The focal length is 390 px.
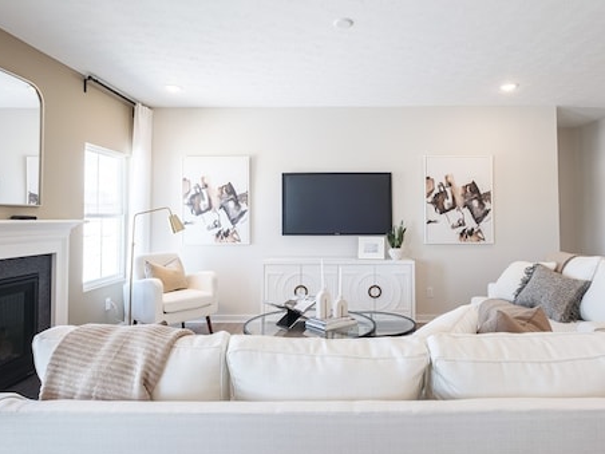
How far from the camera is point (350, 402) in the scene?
940 mm

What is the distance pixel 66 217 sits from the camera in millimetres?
3452

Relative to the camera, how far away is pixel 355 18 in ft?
8.07

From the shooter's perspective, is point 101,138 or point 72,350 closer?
point 72,350

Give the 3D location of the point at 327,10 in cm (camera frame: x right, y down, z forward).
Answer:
(16, -129, 238)

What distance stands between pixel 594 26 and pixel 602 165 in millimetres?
2875

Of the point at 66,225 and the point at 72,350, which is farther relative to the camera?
the point at 66,225

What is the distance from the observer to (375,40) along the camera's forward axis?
2.76 meters

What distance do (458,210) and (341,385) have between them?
3.72 m

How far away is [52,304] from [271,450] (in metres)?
2.93

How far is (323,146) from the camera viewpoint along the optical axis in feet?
14.6

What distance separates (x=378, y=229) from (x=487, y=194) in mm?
1282

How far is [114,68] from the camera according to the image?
344cm

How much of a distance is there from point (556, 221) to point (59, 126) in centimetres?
494

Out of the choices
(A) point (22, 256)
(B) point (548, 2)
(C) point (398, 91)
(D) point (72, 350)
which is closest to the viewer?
(D) point (72, 350)

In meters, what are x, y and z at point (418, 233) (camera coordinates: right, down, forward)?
(1.32, 0.08, 4.33)

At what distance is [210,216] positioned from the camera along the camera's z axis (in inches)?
177

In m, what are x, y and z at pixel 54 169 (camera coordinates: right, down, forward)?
(-1.98, -0.45, 3.29)

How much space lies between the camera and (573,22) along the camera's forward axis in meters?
2.45

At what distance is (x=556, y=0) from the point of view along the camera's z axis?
2222mm

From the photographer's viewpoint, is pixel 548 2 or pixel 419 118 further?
pixel 419 118

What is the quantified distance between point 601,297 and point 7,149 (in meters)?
4.10

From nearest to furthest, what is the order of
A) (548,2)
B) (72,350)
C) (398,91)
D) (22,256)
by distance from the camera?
(72,350)
(548,2)
(22,256)
(398,91)
